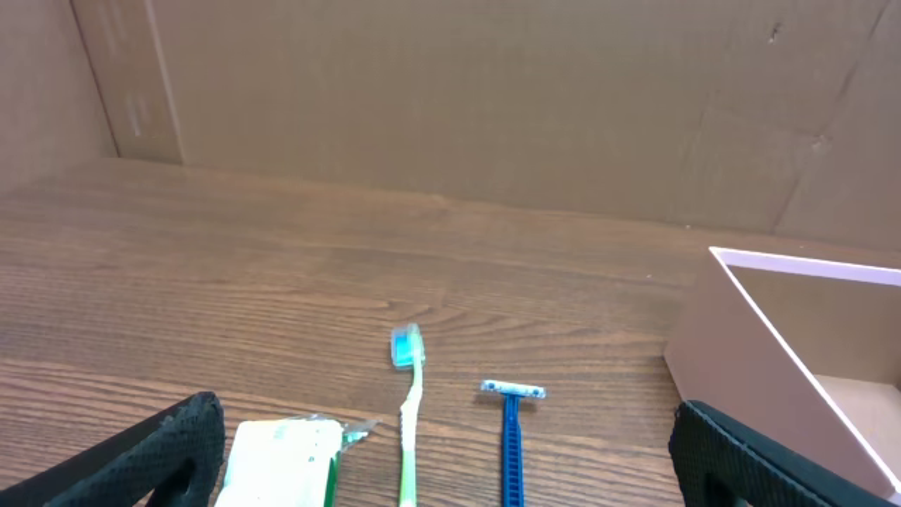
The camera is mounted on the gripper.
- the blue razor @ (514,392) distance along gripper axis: 16.8 cm
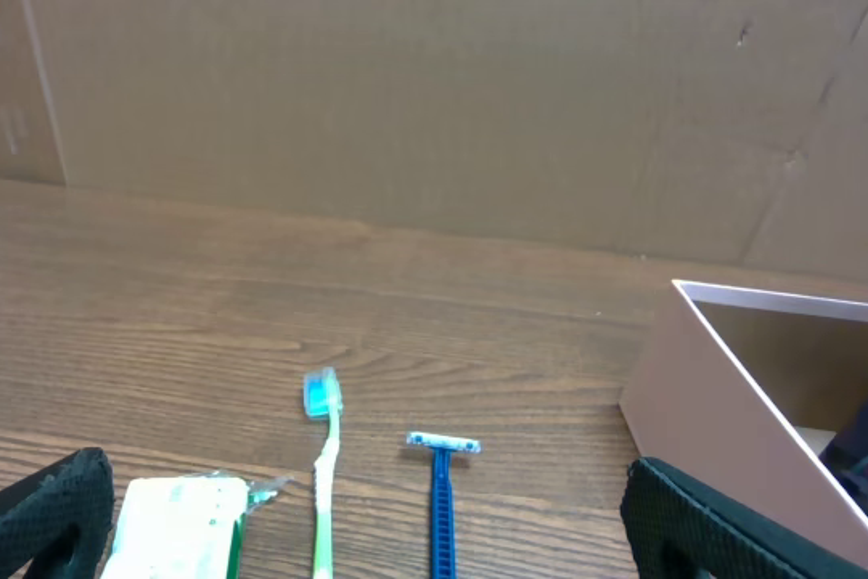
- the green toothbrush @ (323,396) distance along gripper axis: 20.5 cm
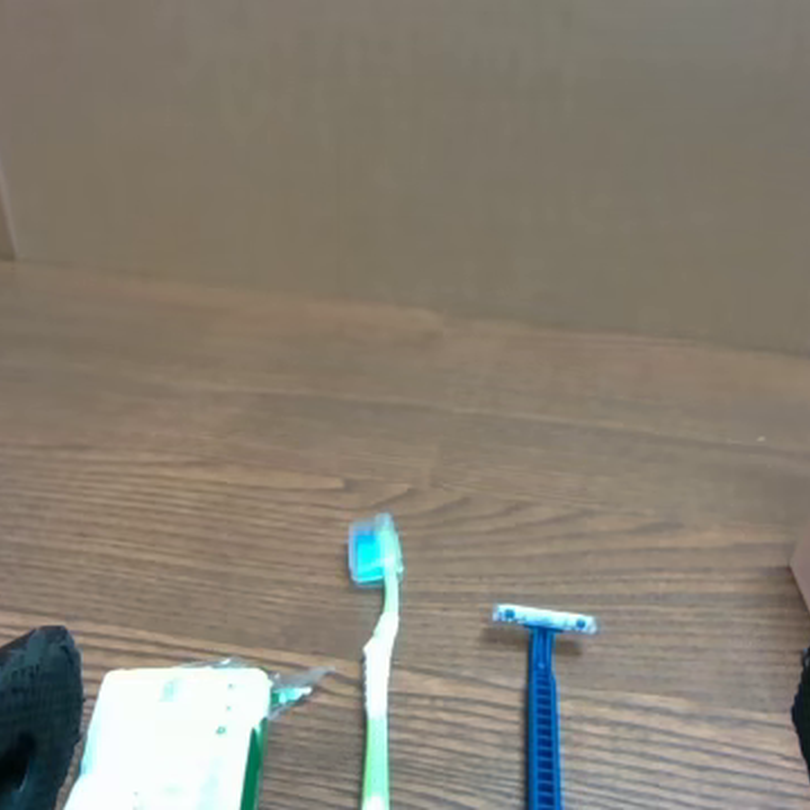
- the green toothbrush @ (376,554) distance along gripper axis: 20.4 cm
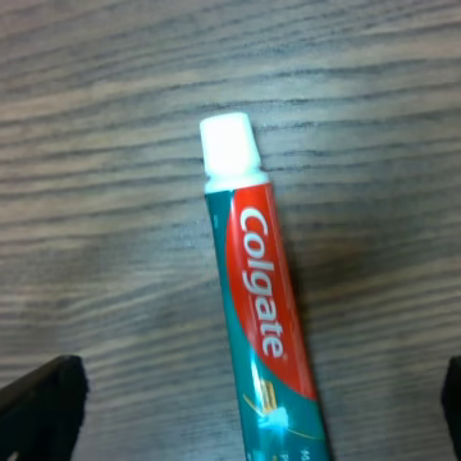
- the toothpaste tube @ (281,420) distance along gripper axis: 2.0 cm
